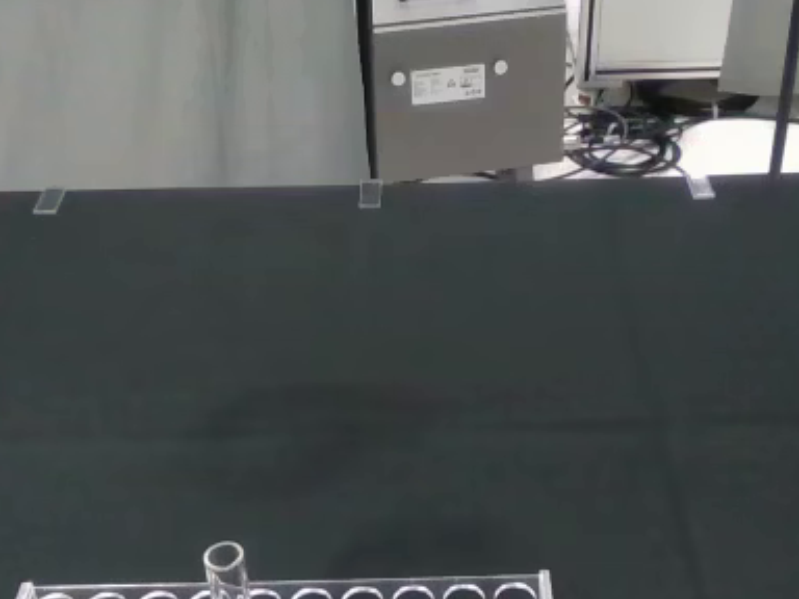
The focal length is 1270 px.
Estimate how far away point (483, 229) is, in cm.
100.4
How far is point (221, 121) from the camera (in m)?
1.63
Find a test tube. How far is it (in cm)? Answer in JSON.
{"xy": [223, 560], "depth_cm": 52.1}
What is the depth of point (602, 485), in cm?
76.5
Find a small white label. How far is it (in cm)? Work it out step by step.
Location: (465, 82)
Edges: (413, 88), (483, 81)
Apparent size = sqrt((483 - 413)**2 + (88 - 81)**2) = 70 px
True size ~ 12.1 cm
Distance from the camera = focal length * true size / apparent size = 1270 * 12.1 / 70 = 219.5 cm
